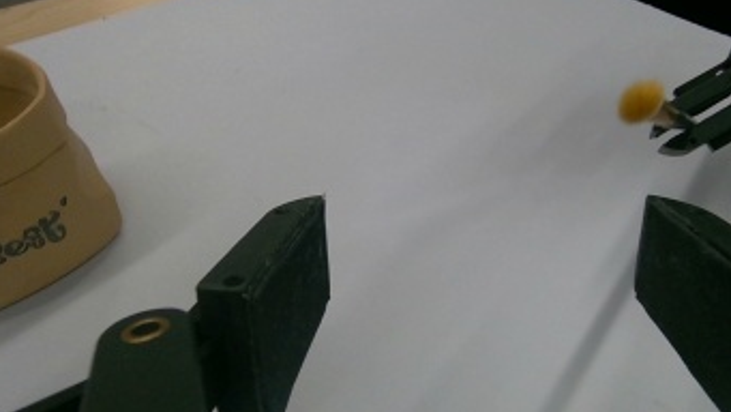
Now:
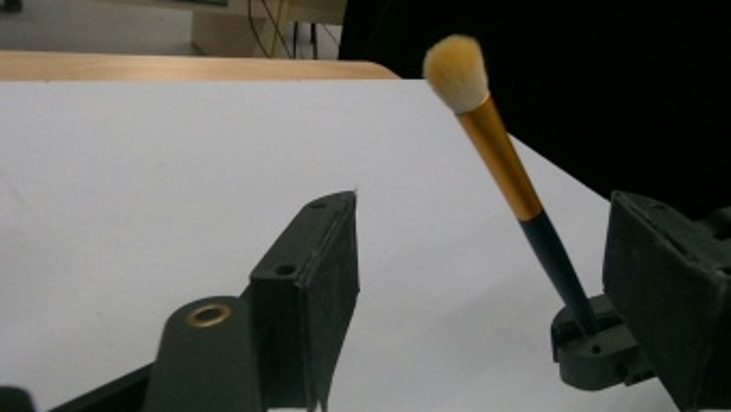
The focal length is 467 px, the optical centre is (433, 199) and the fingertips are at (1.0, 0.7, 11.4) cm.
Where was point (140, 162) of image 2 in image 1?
[221, 72]
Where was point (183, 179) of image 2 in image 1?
[263, 80]
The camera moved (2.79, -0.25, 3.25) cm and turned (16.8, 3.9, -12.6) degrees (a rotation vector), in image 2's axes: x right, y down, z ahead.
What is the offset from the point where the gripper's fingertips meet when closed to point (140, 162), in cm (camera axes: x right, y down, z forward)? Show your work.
In image 1: (221, 72)
Lens distortion: small
With the camera's turn undone = (221, 72) rotated by (-16.8, -3.9, 12.6) degrees = (211, 164)
Parallax in x = 211 - 140 = 71 px
Pixels from centre = 211 - 433 = -222 px
Depth = (focal length · move right - pixels from centre · move ahead) / parallax = (467 · 2.79 - (-222) · 3.25) / 71 = (1302.93 - (-721.5)) / 71 = 2024.43 / 71 = 28.5 cm
Right of the camera ≈ -18.1 cm
Down from the camera ≈ -2.3 cm
Offset = (right, down, depth) - fingertips = (-18.1, -2.3, 28.5) - (1.0, 0.7, 11.4) = (-19.1, -3.0, 17.1) cm
Between the fingers? no
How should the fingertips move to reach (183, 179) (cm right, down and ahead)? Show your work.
In image 1: (263, 80)
Lens distortion: small
With the camera's turn undone = (263, 80) rotated by (-16.8, -3.9, 12.6) degrees = (249, 180)
Parallax in x = 249 - 183 = 66 px
Pixels from centre = 249 - 433 = -184 px
Depth = (focal length · move right - pixels from centre · move ahead) / parallax = (467 · 2.79 - (-184) · 3.25) / 66 = (1302.93 - (-598)) / 66 = 1900.93 / 66 = 28.8 cm
Right of the camera ≈ -15.6 cm
Down from the camera ≈ -1.3 cm
Offset = (right, down, depth) - fingertips = (-15.6, -1.3, 28.8) - (1.0, 0.7, 11.4) = (-16.6, -2.0, 17.4) cm
Between the fingers? no
